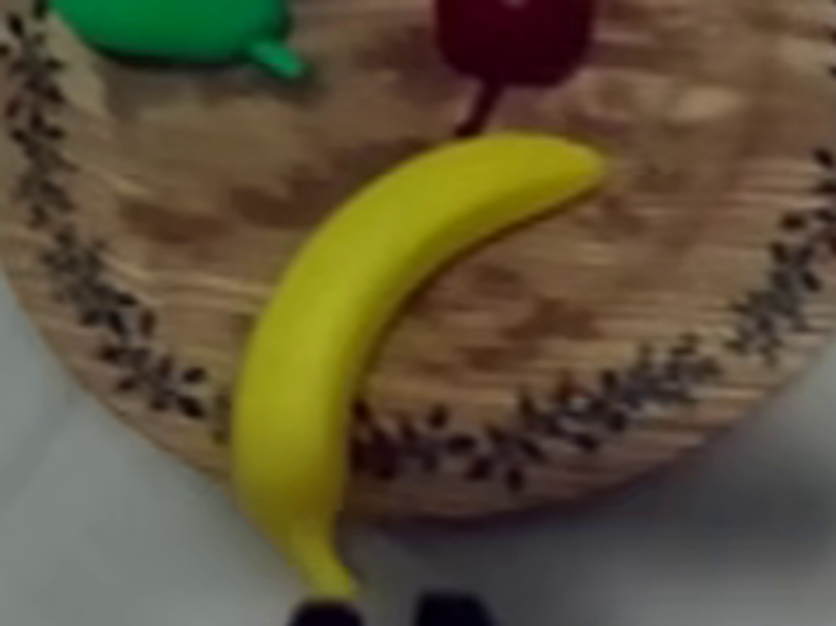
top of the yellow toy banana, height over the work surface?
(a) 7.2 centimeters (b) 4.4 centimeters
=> b
